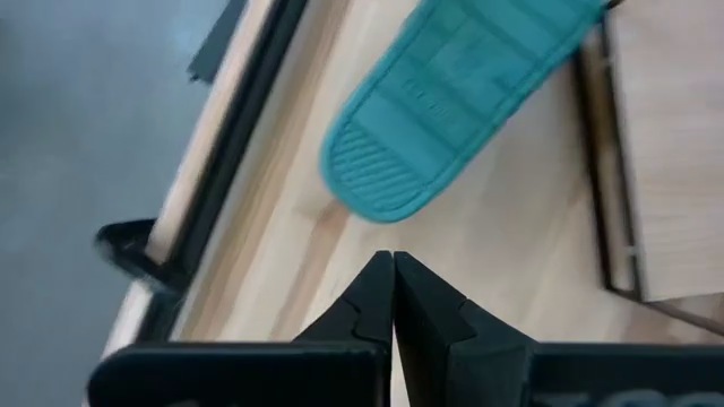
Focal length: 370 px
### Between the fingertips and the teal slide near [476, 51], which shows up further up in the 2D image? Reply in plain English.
In the 2D image, the teal slide near [476, 51] appears further up.

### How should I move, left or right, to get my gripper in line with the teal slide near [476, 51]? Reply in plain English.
Aligning the TCP with the teal slide near [476, 51] requires a shift to the right.

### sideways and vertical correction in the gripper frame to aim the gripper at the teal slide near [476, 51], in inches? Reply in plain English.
To center the teal slide near [476, 51] on the tool axis, the gripper moves 2.3 inches right and 2.7 inches up.

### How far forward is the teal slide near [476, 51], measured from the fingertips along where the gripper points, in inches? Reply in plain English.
To be level with the teal slide near [476, 51], the gripper must still advance 5.8 inches.

